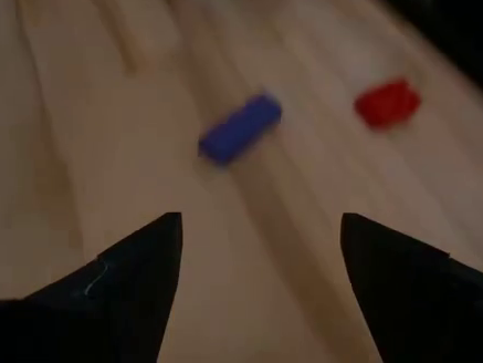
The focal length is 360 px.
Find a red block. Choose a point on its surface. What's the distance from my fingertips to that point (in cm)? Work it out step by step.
Where the fingertips would meet: pixel (265, 226), depth ≈ 10.9 cm
Red block: pixel (388, 103), depth ≈ 30.2 cm
Ahead = object depth − fingertip depth = 30.2 − 10.9 = 19.3 cm
Right of the fingertips ≈ 12.3 cm
Down from the fingertips ≈ -7.1 cm
Distance = √(ahead² + right² + down²) = √(19.3² + 12.3² + (-7.1)²) = 24.0 cm
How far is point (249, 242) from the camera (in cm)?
24.4
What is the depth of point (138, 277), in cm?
6.8
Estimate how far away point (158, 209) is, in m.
0.251
